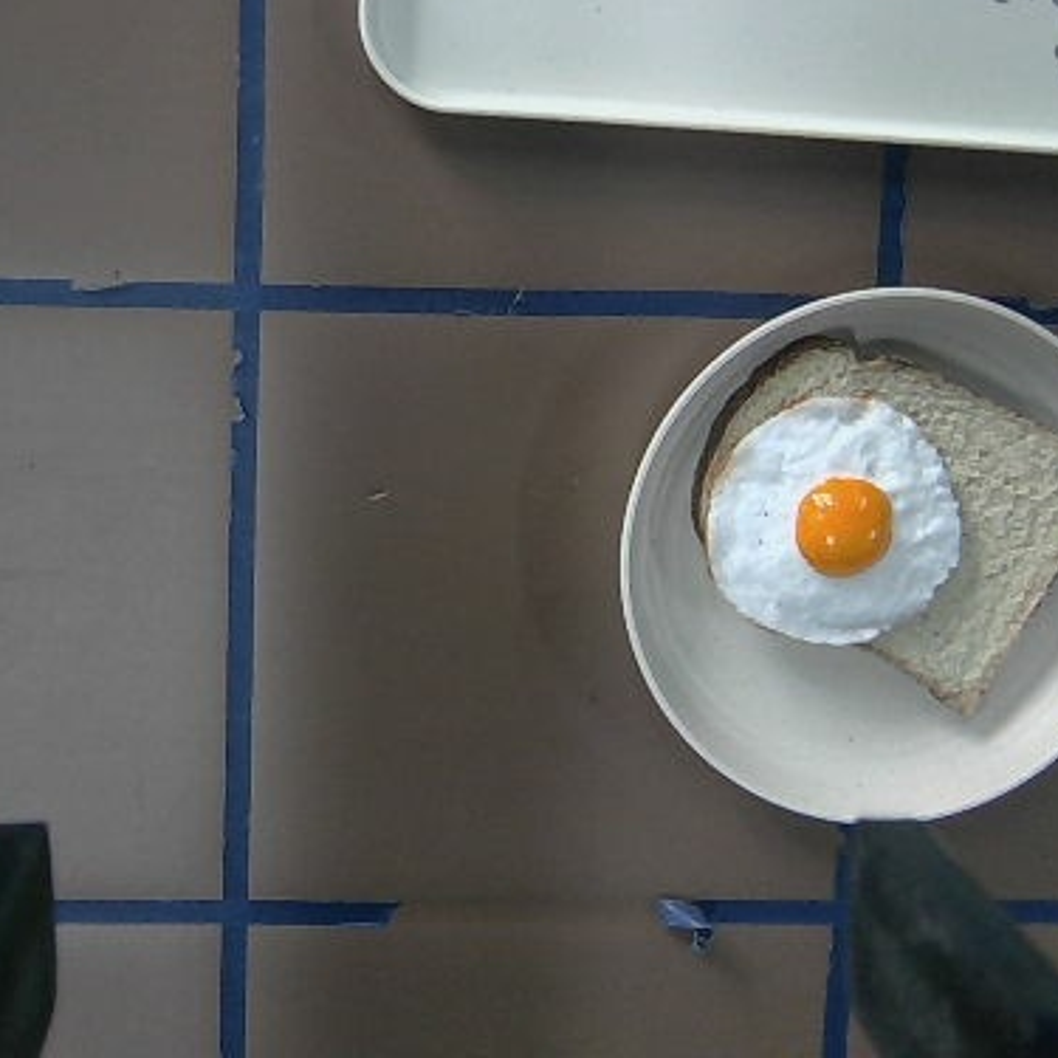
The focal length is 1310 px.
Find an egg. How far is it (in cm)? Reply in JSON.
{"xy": [833, 529], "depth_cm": 46.6}
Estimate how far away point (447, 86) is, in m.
0.477
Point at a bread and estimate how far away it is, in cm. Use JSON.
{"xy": [1028, 486], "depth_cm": 48.0}
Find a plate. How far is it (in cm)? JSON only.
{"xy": [822, 732], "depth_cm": 50.5}
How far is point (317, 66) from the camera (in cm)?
47.7
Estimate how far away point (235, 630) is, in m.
0.498
